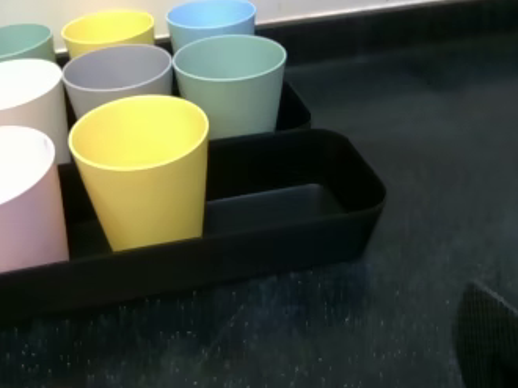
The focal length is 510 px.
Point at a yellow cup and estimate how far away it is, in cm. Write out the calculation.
Pixel: (143, 168)
Edge pixels: (82, 181), (206, 160)
Size in pixels = sqrt((206 - 82)**2 + (181 - 160)**2) = 126 px
True size ~ 6.6 cm
Distance from the camera = focal length * true size / size in pixels = 510 * 6.6 / 126 = 26.7 cm
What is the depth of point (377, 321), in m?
0.268
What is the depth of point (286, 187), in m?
0.362
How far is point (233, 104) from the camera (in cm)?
34.2
